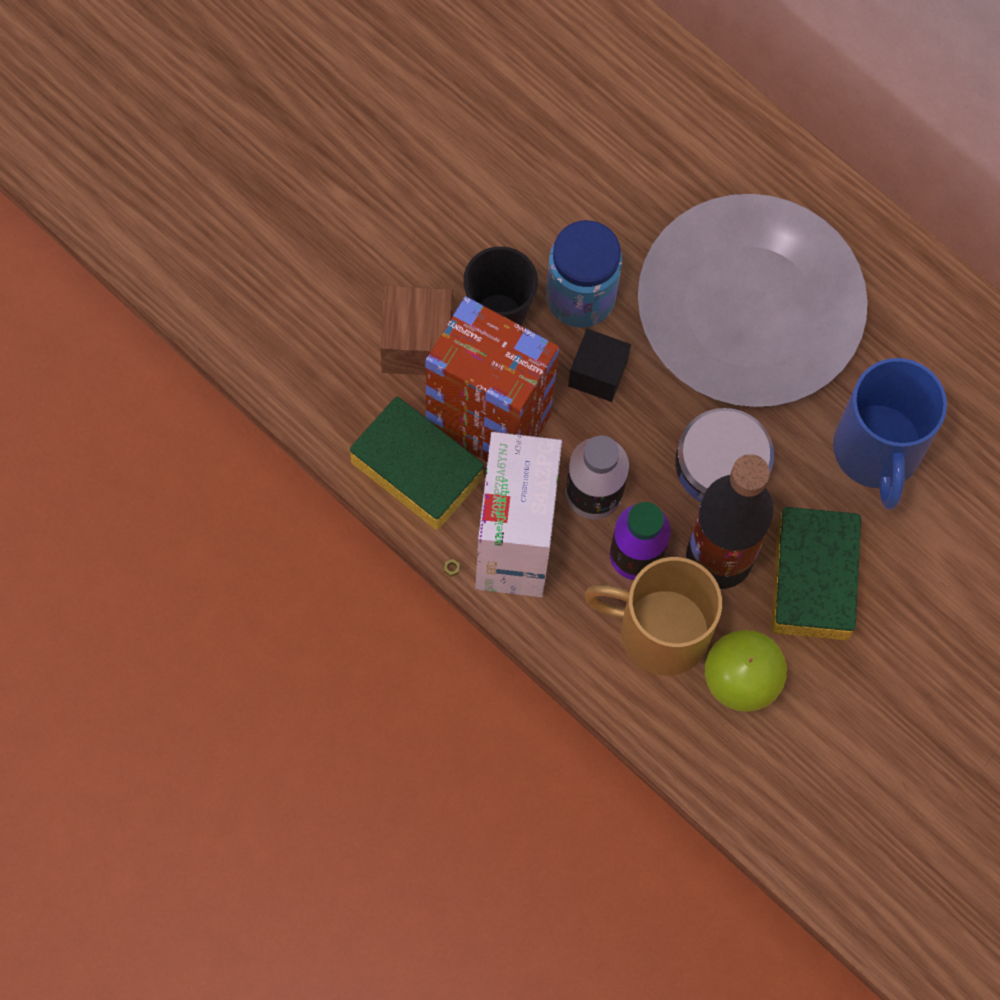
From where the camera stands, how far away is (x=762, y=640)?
2.153 meters

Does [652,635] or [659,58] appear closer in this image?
[652,635]

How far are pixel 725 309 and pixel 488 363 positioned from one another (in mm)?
301

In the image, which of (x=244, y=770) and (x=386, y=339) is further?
(x=244, y=770)

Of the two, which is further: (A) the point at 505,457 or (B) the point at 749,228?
(B) the point at 749,228

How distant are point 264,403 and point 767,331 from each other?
46.0 cm

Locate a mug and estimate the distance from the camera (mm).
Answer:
[894, 416], 2277 mm

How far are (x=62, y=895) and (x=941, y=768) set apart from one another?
123.6 cm

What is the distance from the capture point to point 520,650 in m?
2.204

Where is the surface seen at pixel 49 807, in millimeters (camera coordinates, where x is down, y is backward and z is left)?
(368, -3028, 539)

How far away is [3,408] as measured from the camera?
3185 millimetres

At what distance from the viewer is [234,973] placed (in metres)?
2.972

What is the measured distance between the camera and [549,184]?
2.344 meters

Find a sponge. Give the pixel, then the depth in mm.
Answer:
[417,462], 2217 mm

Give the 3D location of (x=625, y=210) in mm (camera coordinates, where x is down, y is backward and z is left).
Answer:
(-267, -2338, -116)

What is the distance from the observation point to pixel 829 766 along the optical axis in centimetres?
217.9

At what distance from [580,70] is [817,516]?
49.5 cm

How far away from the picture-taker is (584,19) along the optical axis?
239.9cm

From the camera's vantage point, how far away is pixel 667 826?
304.0cm
